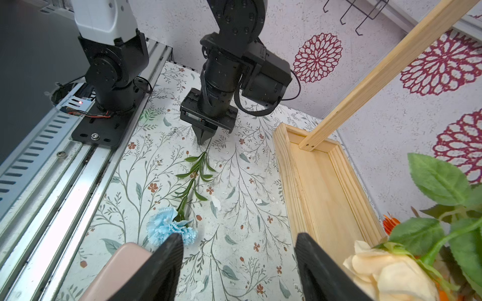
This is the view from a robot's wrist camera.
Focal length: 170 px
| fingertip offset to the rose located at [390, 277] | Right: 11.8 cm, down: 5.7 cm and forward: 1.4 cm |
| forward distance from the gripper tips along the approach axis to the bright green stem located at [427, 259] | 2.4 cm |
| the bright green stem located at [427, 259] left/right from fingers | Right: 15.5 cm |
| lateral correction for the blue bloom | Left |
| wrist image vertical delta from the gripper axis to the bright green stem located at [427, 259] | Down: 5.2 cm |
| the blue bloom distance from lens | 23.8 cm |
